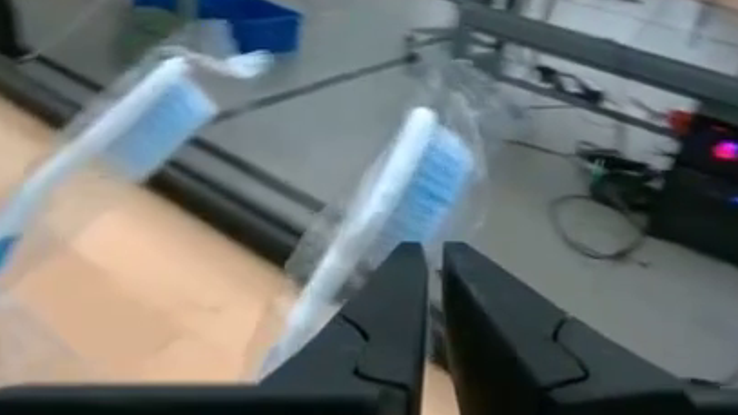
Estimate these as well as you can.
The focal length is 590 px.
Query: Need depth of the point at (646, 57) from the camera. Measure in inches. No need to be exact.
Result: 84 inches.
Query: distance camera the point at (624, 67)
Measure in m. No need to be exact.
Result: 2.19 metres.
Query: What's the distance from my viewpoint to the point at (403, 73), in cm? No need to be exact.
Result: 307 centimetres.
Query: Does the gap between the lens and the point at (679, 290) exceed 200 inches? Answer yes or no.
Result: No.
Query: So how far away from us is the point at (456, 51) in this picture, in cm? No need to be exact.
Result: 262 centimetres.
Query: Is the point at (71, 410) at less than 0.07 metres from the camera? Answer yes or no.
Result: Yes.
